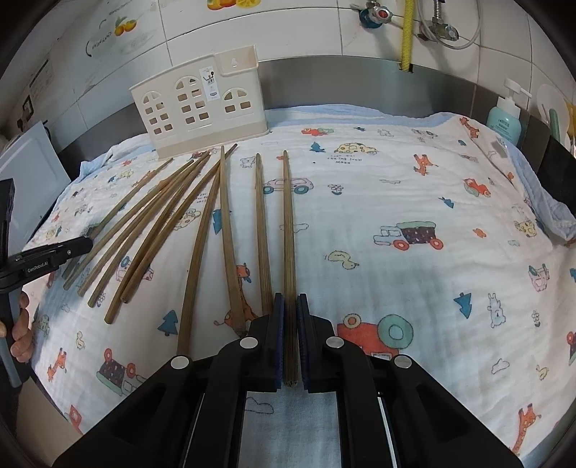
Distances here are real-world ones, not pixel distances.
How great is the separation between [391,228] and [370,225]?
0.055ft

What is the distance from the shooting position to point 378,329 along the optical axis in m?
0.111

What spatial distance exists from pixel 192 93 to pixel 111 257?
23.2cm

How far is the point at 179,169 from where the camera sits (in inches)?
10.22

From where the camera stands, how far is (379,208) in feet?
0.565

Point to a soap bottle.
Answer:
(504,115)

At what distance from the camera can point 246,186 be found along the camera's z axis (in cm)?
21.3

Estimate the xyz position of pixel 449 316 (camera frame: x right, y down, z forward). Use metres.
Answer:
(0.101, 0.044, 0.106)

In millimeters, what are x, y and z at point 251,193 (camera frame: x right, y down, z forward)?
(-33, -49, 205)

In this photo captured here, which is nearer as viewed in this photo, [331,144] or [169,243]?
[169,243]

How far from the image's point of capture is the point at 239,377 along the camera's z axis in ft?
0.198

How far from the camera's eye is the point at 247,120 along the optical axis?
0.280 metres

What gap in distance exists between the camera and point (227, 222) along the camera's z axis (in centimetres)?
17.6

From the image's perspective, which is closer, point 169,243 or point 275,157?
point 169,243

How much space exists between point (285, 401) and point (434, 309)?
0.102m

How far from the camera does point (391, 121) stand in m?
0.304

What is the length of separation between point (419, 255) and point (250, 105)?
0.280 m

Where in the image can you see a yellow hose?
[406,32]

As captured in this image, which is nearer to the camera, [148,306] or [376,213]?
[148,306]

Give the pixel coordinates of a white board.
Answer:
[25, 172]
